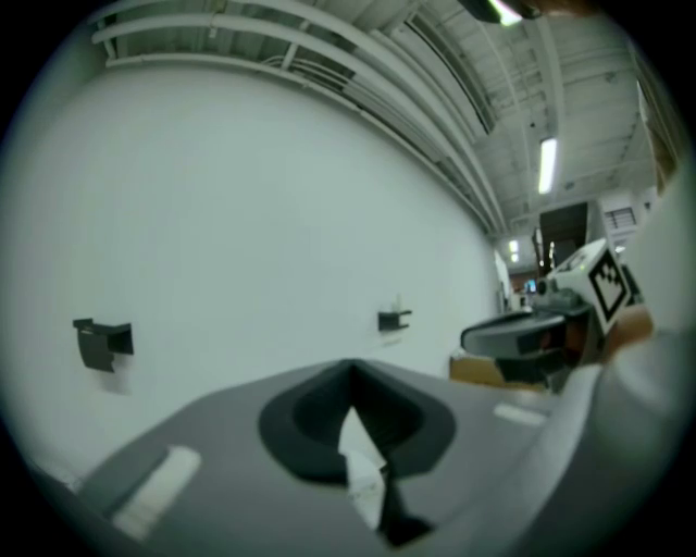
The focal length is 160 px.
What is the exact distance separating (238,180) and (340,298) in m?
0.611

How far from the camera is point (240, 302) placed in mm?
460

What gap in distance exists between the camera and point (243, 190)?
0.488 meters

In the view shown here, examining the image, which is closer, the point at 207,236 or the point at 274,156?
the point at 207,236

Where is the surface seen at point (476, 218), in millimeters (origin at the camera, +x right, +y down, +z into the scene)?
(2500, -1219, 2644)

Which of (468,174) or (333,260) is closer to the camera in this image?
(333,260)

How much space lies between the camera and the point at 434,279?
46.26 inches

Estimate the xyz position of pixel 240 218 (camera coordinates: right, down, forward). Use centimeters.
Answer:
(-37.1, -21.1, 48.1)

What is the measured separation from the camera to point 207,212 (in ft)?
1.360

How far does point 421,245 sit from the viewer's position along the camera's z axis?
111.9 cm

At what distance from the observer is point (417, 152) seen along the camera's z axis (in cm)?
117.7

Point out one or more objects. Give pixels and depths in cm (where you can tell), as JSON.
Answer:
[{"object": "dark bracket", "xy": [103, 343]}, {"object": "white wall", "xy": [251, 219], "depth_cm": 50.2}]

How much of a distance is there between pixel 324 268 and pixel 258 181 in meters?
0.431

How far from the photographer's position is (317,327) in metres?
0.601

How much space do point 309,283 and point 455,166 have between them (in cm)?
199.2

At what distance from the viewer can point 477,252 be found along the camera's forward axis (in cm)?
221.8

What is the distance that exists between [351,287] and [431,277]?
737mm

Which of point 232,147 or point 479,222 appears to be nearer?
point 232,147
